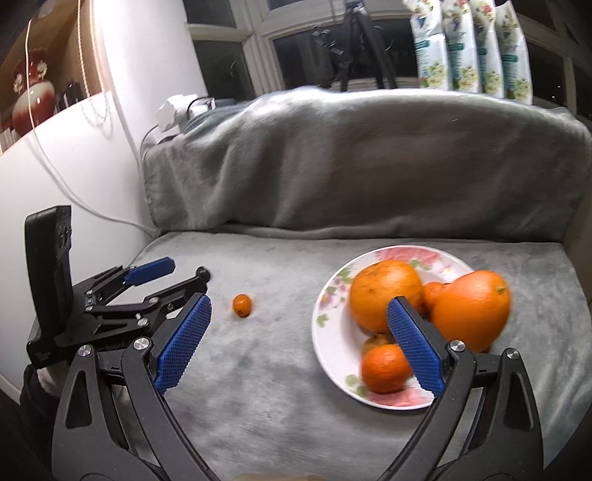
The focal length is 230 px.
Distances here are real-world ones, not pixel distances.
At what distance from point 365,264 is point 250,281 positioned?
0.15m

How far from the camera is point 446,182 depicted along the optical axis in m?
0.23

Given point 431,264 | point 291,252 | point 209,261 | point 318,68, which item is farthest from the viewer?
point 318,68

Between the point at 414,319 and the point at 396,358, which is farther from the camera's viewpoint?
the point at 396,358

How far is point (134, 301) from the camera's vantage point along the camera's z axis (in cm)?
31.4

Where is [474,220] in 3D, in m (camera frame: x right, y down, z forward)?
(0.240, -0.018, 0.240)

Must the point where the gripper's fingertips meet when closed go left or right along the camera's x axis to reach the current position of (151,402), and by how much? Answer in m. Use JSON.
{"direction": "left", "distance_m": 0.042}

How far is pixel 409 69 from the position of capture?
693 mm

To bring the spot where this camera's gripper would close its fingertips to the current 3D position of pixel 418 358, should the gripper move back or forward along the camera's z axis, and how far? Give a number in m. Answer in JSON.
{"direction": "back", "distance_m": 0.056}

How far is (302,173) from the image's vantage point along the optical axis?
11.56 inches

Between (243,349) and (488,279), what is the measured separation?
238 millimetres

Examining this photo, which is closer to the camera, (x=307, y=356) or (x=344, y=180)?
(x=307, y=356)

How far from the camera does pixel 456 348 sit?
0.204 feet

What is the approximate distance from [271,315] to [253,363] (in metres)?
0.06

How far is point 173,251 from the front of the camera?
1.343ft

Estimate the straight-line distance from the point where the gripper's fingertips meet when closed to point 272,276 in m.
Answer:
0.18

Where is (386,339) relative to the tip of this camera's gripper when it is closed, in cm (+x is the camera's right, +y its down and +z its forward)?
(7.5, 5.4, 4.0)

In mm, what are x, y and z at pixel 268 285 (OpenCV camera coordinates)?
(-38, 68, 289)

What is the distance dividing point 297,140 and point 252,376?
0.906ft

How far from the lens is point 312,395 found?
164mm

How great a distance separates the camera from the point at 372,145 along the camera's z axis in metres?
0.24

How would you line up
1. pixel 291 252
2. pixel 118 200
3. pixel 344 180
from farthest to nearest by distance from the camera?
pixel 118 200 > pixel 291 252 > pixel 344 180

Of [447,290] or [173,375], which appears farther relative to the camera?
[447,290]

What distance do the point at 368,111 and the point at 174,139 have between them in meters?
0.34

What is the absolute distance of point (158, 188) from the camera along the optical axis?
1.341 ft

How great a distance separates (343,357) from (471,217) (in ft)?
0.79

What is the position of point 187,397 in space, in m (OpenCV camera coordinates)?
(-0.116, 0.173, 0.174)
